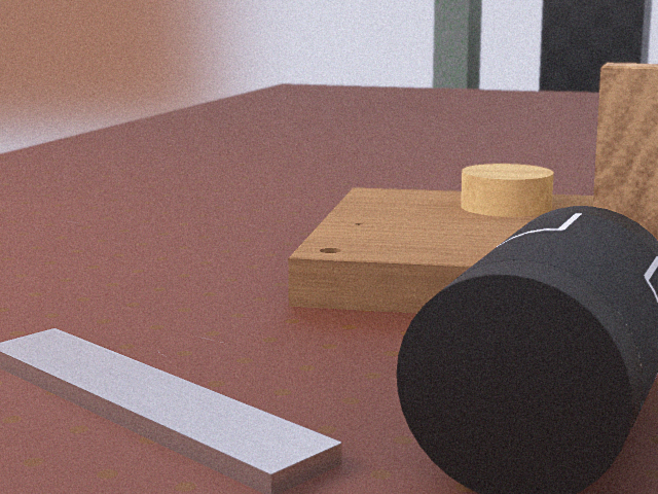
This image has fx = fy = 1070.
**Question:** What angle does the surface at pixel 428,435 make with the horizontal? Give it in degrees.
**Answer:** approx. 90 deg

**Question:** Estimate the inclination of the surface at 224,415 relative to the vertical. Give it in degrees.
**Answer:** approx. 90 deg

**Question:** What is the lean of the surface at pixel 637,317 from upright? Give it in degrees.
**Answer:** approx. 30 deg

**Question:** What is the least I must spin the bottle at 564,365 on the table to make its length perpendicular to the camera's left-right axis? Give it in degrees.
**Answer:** approx. 25 deg

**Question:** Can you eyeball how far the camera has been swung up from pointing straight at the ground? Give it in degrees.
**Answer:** approx. 76 deg

